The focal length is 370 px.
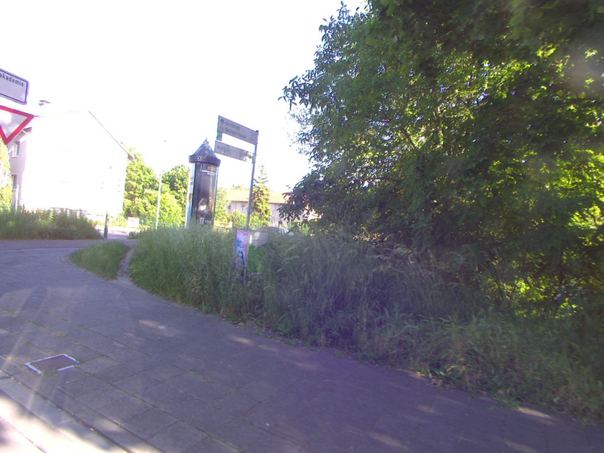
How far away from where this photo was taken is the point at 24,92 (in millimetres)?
7792

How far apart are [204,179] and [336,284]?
15.5 meters

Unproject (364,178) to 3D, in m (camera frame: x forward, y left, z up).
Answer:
(10.48, -1.75, 1.29)

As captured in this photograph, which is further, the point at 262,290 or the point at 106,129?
the point at 106,129

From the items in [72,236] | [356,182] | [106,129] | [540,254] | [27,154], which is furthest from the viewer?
[106,129]

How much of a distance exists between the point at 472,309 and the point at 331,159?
5682mm

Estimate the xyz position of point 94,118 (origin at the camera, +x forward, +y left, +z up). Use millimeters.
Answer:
(35981, 19876, 9928)

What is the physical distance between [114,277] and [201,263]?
89.1 inches

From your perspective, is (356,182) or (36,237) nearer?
(356,182)

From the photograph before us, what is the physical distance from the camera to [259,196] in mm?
59500

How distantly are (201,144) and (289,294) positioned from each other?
16.3 meters

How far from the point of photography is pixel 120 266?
9.12 meters

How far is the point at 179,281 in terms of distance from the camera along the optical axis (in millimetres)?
6623

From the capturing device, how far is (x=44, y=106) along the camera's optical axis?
1439 inches

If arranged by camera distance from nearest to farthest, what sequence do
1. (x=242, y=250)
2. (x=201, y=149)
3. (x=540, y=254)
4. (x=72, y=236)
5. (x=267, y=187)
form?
(x=540, y=254), (x=242, y=250), (x=72, y=236), (x=201, y=149), (x=267, y=187)

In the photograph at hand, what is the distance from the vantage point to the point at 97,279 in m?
7.37

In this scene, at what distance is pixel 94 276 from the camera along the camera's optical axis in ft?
24.9

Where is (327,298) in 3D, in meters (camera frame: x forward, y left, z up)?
(5.48, -0.37, -1.02)

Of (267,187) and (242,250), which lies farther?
(267,187)

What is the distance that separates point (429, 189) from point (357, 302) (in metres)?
2.59

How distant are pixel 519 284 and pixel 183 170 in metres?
39.2

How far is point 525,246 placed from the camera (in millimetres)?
6095

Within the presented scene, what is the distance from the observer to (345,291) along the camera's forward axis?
5.97m
